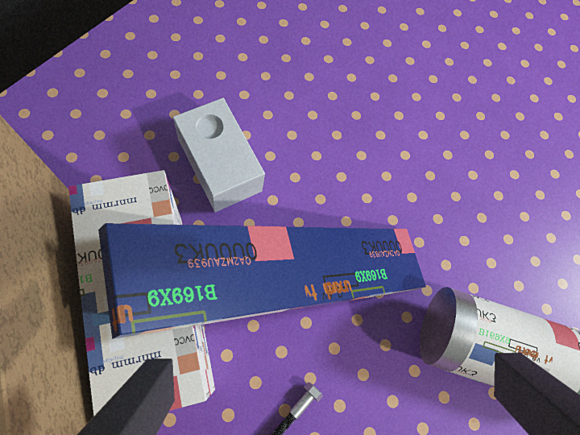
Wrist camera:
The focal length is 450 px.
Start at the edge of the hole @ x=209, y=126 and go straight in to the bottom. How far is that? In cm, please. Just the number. 0.5
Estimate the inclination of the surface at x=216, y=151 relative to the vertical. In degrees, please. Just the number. 90
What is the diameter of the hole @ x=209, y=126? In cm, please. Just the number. 2.1
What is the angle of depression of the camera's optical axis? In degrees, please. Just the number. 70
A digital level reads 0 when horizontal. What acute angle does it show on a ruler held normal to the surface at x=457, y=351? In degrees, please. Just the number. 52
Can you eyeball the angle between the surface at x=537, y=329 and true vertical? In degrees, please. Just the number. 61
